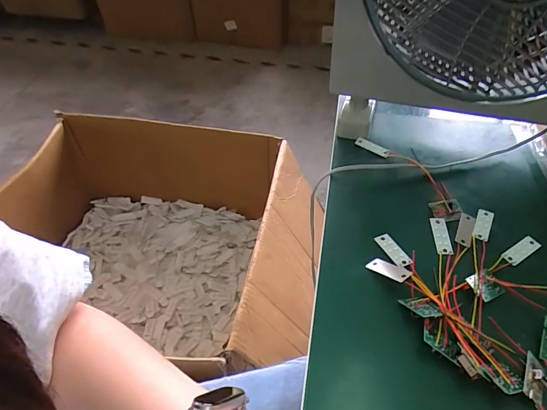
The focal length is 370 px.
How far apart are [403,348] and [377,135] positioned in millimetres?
302

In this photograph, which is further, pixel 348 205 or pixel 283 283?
pixel 283 283

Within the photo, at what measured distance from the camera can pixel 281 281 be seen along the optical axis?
27.17 inches

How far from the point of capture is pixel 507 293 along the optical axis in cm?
31.5

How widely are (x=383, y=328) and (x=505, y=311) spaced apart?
108 millimetres

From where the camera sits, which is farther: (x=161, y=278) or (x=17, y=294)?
(x=161, y=278)

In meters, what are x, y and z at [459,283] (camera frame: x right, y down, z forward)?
(0.172, 0.073, 0.328)

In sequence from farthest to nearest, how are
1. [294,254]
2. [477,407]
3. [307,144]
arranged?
[307,144]
[294,254]
[477,407]

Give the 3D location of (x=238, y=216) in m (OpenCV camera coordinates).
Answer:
(-0.103, 0.034, 1.127)

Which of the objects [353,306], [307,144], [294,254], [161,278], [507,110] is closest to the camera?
[353,306]

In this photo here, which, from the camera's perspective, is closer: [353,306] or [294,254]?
[353,306]

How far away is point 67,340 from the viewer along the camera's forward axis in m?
0.306

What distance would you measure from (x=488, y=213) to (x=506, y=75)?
7.50 inches

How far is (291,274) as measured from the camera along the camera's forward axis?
0.727 metres

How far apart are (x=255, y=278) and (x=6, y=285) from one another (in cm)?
39.5

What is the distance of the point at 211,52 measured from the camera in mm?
2347

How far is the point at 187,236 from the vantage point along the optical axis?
1.052 metres

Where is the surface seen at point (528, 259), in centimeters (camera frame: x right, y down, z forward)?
(25.6, 5.5, 34.9)

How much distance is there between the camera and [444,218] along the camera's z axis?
0.386 meters

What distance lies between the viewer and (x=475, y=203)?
0.401 metres

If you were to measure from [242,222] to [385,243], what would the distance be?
0.785 metres

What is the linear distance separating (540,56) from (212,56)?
216.4 cm

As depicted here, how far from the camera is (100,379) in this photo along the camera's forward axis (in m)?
0.288
